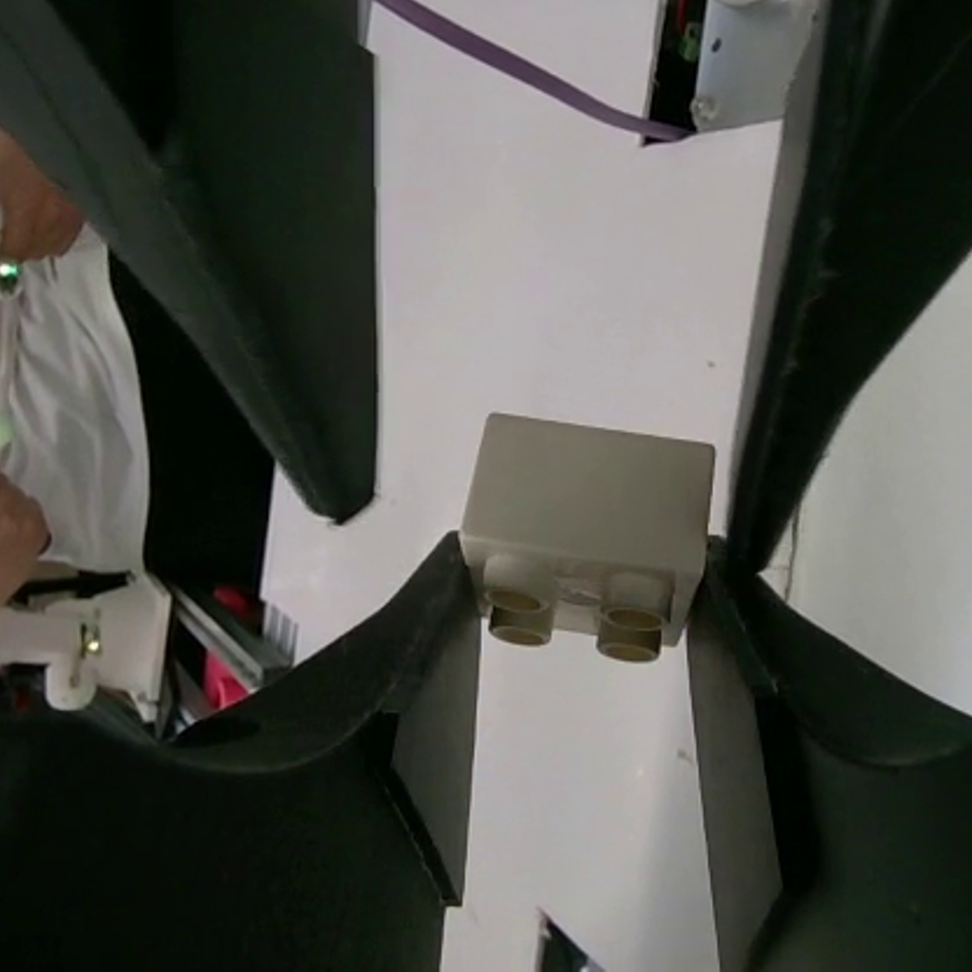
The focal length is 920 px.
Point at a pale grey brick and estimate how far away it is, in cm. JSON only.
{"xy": [587, 505], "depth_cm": 12.1}
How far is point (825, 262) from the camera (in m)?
0.08
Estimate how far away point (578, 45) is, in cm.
52.2
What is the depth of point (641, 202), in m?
0.47
